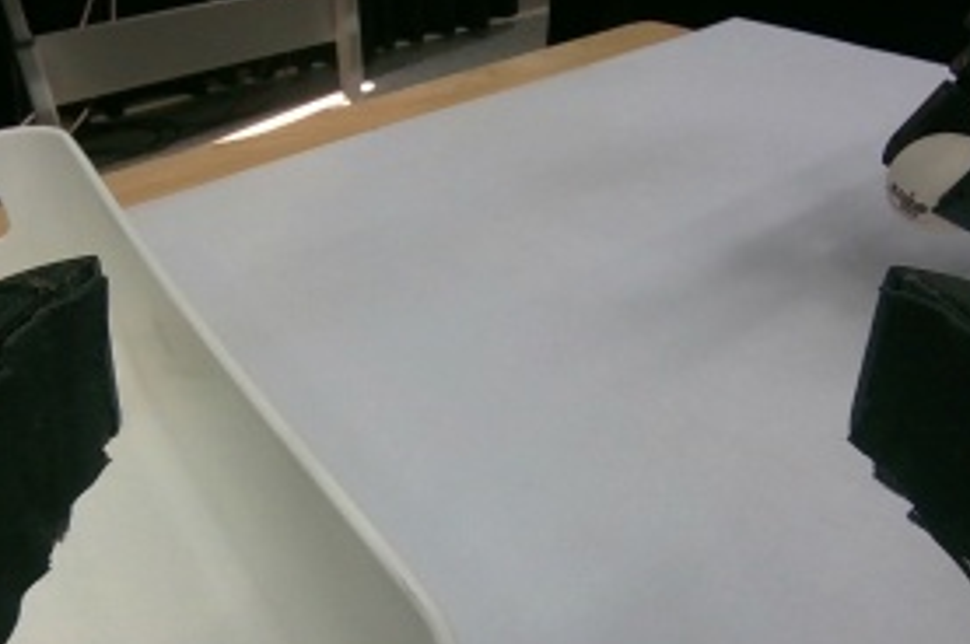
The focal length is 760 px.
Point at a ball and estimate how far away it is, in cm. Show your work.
Pixel: (933, 169)
Endpoints: (915, 220), (945, 134)
Size in pixels = sqrt((945 - 915)^2 + (220 - 134)^2) = 91 px
Real size: about 3.5 cm
Depth = focal length * real size / size in pixels = 760 * 3.5 / 91 = 29.2 cm
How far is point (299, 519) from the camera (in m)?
0.160
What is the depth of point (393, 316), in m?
0.342
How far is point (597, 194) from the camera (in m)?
0.430
